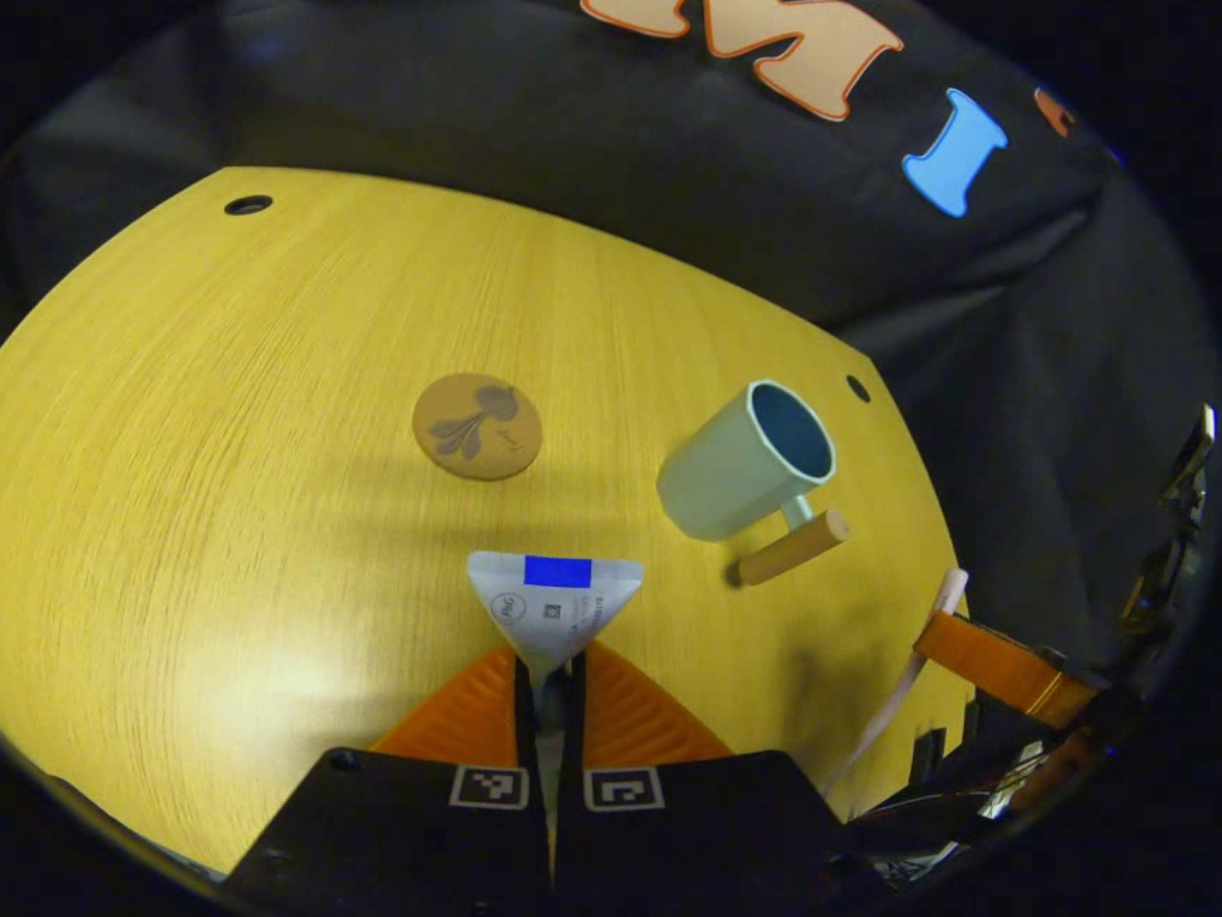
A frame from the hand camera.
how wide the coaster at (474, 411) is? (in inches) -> 3 in
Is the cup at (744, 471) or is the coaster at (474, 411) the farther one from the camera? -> the coaster
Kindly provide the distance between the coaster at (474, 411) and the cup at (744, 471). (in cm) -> 17 cm
